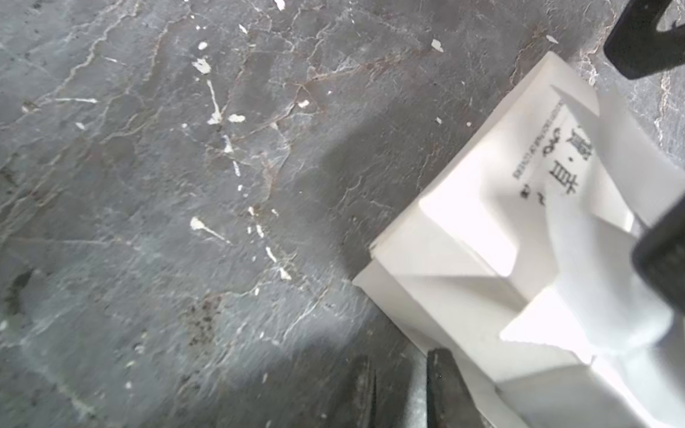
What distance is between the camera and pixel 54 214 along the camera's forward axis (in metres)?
0.11

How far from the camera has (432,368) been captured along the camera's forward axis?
0.09m

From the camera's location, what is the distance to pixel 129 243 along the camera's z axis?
0.372 feet

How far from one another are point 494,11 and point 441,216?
0.424ft

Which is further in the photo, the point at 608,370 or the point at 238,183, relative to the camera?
the point at 238,183

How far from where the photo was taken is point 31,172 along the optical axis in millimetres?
115

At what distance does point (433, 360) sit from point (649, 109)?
0.511 ft

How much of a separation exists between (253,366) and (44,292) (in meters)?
0.05

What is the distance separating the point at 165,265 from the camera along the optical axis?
113 mm

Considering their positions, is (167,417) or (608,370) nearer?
(608,370)

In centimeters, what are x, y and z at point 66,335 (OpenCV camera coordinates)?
(-6.2, 2.5, 10.6)

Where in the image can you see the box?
(540, 286)

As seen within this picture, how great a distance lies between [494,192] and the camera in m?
0.08

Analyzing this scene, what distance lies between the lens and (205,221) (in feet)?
0.39

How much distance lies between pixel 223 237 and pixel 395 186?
0.174 feet

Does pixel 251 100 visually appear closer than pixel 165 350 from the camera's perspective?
No

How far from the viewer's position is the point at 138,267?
0.11 metres

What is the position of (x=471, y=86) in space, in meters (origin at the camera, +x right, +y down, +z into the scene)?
(0.051, -0.047, 0.145)
